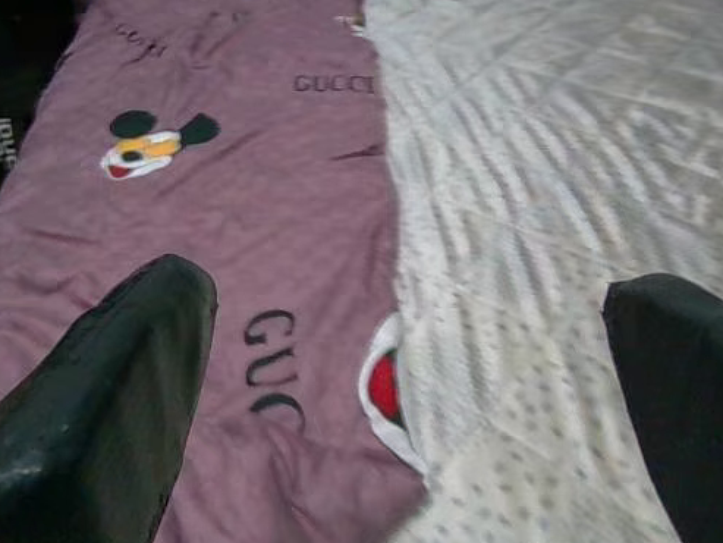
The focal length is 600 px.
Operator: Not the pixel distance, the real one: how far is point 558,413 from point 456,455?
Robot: 0.08 m
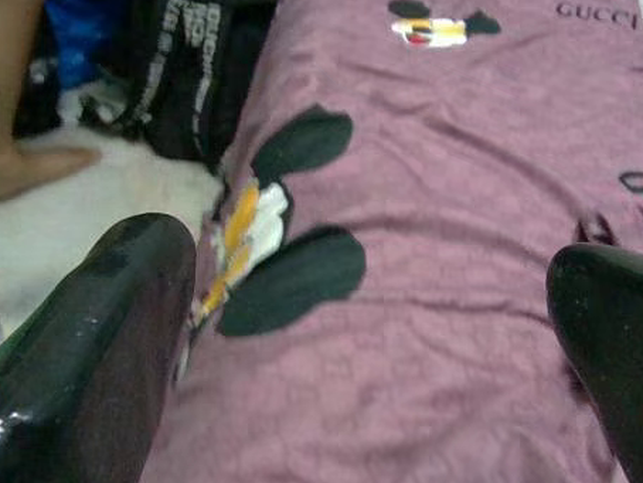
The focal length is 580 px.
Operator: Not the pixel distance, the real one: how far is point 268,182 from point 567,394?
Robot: 0.28 m
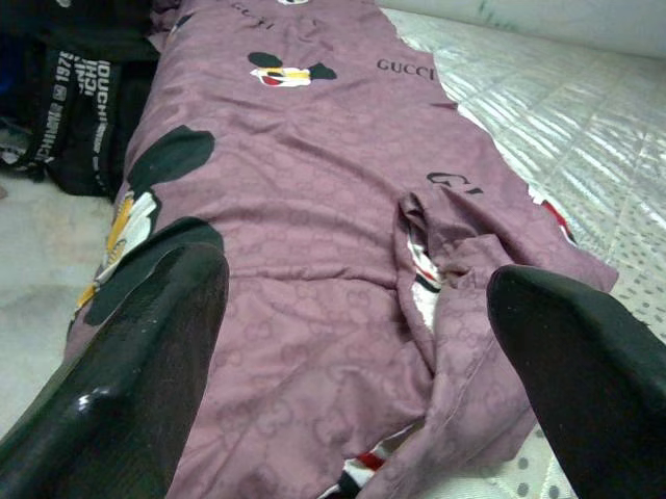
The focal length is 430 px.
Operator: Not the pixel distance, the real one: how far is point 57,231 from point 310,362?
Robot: 0.87 m
